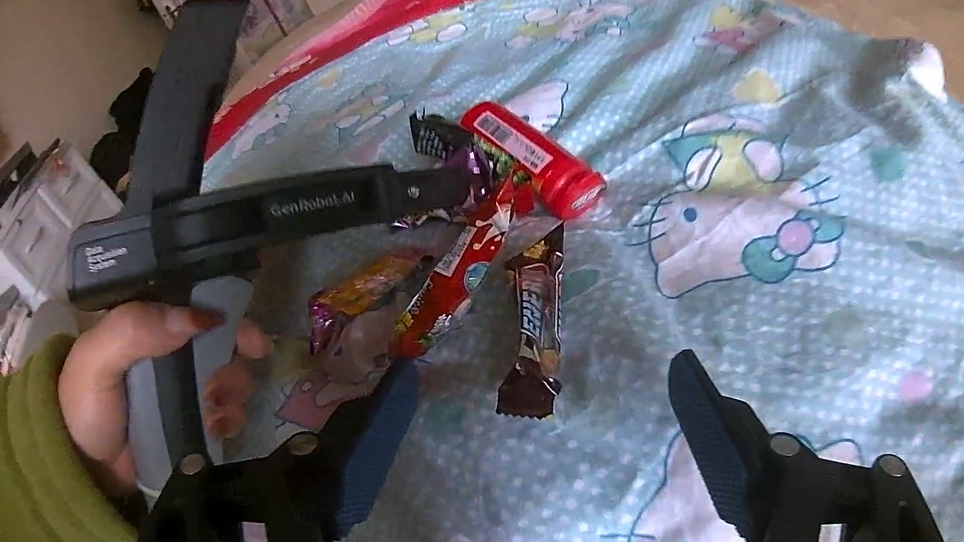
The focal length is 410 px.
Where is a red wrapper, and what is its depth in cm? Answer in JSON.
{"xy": [442, 303], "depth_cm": 17.2}
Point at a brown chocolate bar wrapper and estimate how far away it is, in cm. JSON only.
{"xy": [531, 385], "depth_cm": 13.6}
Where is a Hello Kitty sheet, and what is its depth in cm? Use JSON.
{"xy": [859, 258], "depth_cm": 14.0}
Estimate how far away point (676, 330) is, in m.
0.151
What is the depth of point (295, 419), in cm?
15.9
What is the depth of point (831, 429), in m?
0.113
